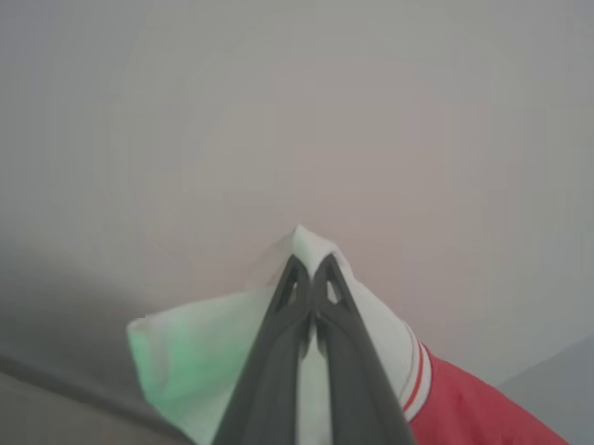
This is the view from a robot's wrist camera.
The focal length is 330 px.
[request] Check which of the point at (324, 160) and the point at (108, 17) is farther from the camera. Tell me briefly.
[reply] The point at (324, 160), I'd say.
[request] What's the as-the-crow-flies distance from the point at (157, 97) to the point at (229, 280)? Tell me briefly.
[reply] Just about 19.1cm.
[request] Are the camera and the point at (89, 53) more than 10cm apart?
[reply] yep
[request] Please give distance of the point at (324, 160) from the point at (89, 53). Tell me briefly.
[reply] 19.5cm
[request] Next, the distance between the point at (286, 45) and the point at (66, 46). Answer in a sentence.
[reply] That's roughly 15.7cm.
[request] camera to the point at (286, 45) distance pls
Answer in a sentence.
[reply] That's 23.9cm.
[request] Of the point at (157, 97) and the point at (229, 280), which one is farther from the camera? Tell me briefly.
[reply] Probably the point at (229, 280).
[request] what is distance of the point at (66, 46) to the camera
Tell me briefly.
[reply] 23.2cm, roughly.
